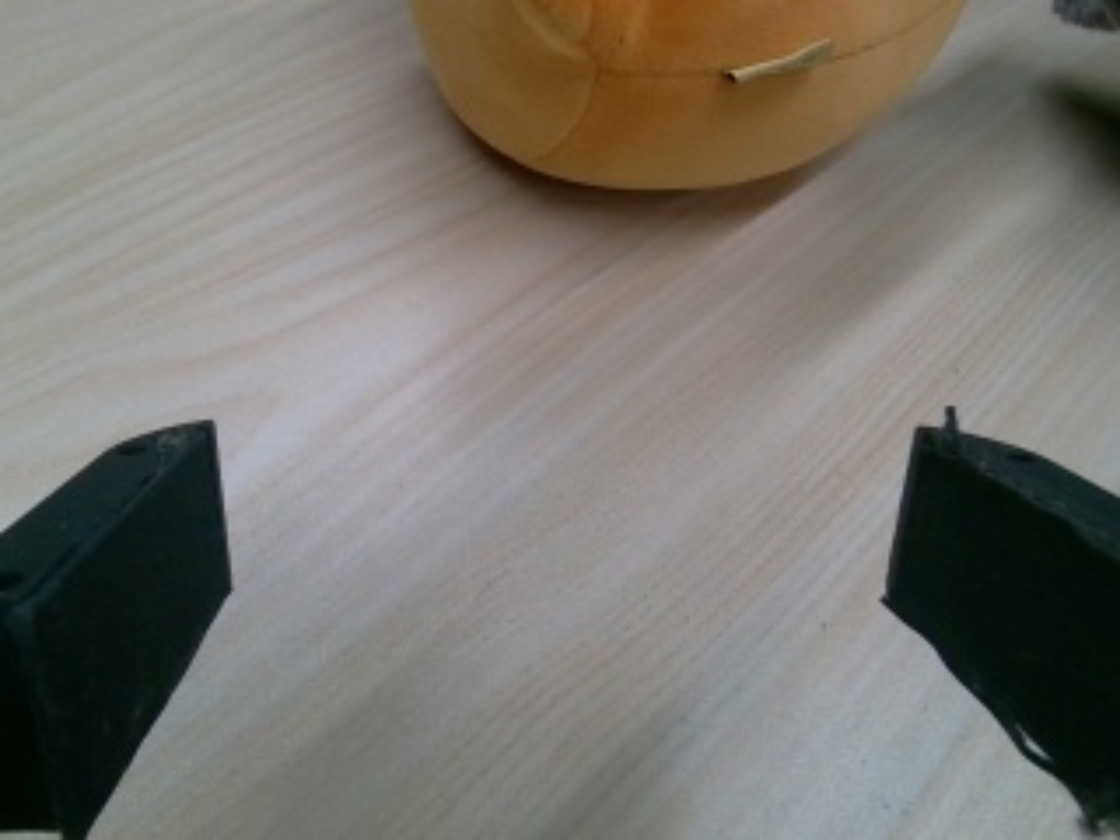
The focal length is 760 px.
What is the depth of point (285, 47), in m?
0.227
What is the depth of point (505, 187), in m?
0.201
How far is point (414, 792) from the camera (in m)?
0.117
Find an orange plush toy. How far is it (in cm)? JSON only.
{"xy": [642, 96], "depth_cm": 15.0}
